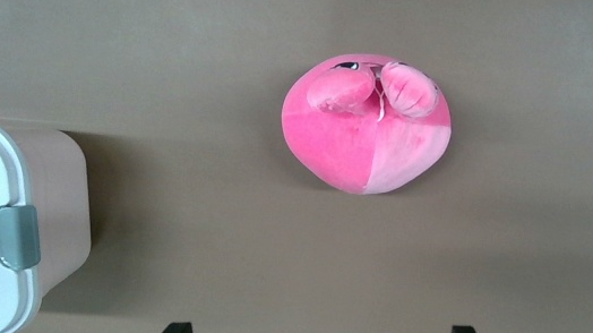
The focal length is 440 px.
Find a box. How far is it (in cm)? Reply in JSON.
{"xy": [31, 232], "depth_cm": 44.3}
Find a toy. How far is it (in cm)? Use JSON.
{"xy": [364, 130], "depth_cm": 40.9}
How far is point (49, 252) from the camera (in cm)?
48.0
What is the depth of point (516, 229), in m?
0.570
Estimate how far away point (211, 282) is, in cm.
59.8
